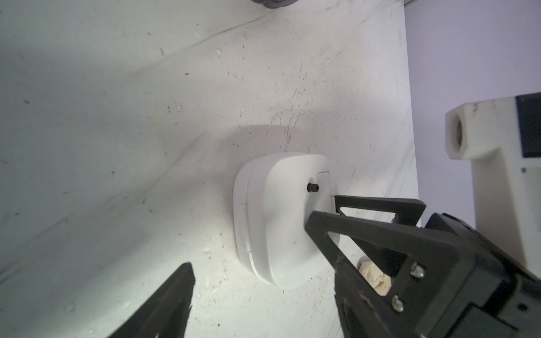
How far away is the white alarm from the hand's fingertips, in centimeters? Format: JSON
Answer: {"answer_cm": 3.6}
